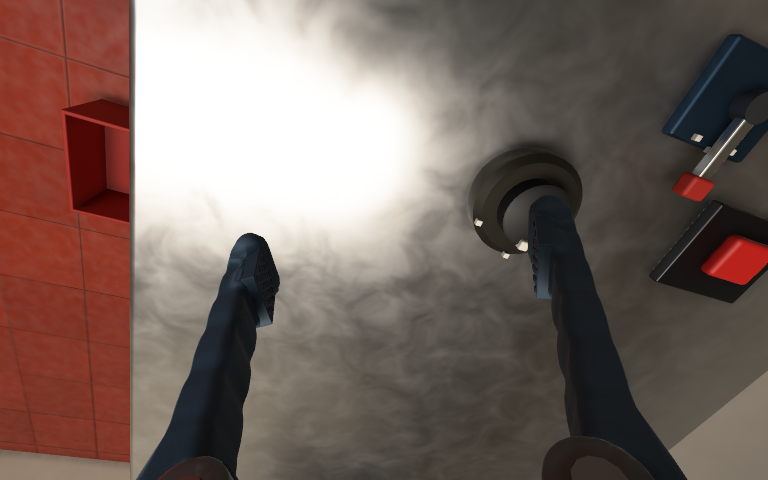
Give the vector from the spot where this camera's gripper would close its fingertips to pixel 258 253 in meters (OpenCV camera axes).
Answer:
(-0.063, 0.005, -0.015)

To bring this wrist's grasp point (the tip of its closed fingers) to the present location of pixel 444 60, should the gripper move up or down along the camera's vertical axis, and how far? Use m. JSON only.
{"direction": "up", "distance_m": 0.157}

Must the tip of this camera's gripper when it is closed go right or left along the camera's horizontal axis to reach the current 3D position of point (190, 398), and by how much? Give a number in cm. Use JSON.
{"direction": "left", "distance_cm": 5.7}

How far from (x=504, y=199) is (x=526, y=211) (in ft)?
0.075

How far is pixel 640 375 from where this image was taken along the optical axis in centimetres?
54.7

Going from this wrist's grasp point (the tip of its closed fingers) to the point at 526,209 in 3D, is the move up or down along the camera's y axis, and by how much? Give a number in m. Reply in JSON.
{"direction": "up", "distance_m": 0.030}

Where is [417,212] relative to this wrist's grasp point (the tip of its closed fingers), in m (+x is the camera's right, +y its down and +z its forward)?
(0.030, -0.031, 0.204)

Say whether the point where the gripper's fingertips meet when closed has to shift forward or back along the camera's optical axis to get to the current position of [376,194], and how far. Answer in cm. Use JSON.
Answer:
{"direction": "forward", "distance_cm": 19.1}

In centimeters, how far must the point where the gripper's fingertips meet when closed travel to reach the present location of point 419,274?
25.1

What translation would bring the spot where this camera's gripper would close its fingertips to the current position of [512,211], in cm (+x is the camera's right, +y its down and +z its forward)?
(11.2, -2.8, 15.1)

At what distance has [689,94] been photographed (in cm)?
33.1

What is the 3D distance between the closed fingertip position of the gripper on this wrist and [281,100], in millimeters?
211

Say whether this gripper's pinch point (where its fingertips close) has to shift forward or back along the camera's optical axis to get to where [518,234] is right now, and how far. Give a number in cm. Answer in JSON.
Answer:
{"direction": "forward", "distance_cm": 16.4}

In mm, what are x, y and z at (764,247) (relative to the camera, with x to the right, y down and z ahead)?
(426, 8, 398)

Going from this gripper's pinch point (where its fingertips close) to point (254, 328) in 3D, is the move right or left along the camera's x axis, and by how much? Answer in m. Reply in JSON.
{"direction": "left", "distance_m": 0.058}

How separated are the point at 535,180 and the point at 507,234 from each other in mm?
56

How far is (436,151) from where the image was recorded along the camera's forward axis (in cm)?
34.9

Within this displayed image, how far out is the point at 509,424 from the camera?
0.589m

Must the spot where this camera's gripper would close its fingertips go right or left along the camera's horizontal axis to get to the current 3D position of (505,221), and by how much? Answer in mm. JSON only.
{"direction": "right", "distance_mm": 108}

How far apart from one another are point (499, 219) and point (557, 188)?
57 mm
